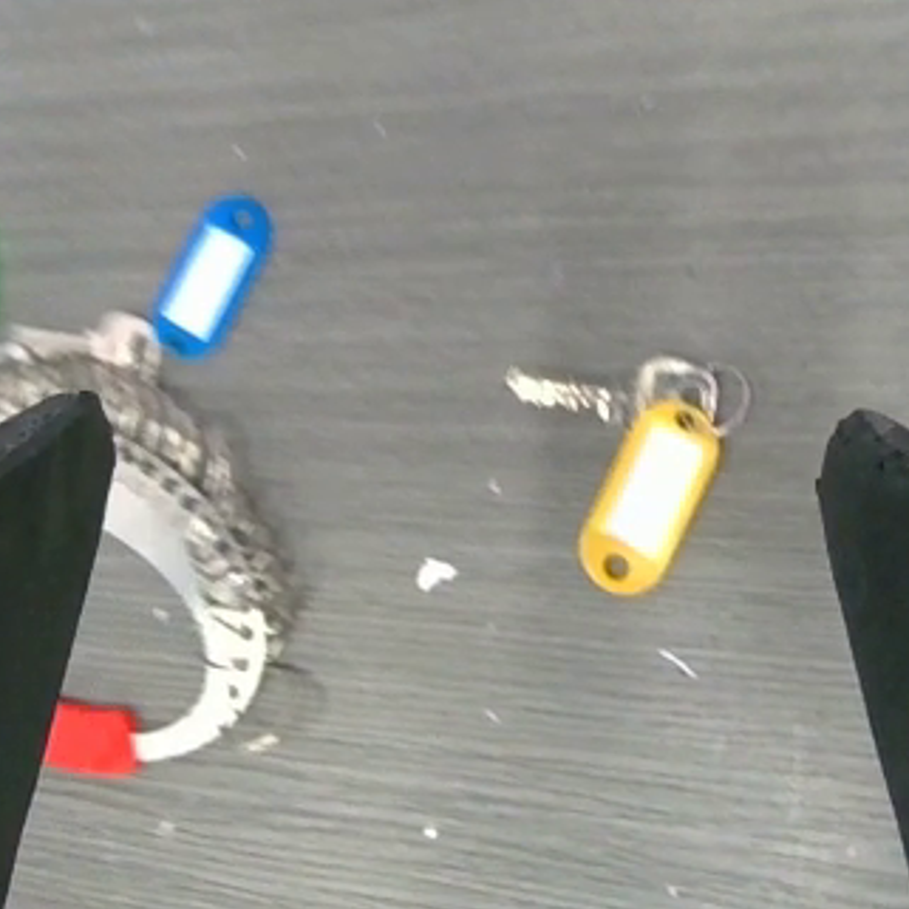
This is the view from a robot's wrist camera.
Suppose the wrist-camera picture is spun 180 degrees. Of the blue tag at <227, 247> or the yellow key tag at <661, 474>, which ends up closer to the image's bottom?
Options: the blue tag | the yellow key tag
the blue tag
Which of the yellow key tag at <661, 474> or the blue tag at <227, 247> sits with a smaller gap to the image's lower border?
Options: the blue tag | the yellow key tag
the yellow key tag
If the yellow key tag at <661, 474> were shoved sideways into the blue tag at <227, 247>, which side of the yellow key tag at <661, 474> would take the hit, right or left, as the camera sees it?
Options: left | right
left
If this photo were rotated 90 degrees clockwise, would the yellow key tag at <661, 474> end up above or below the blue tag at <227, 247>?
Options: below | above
below
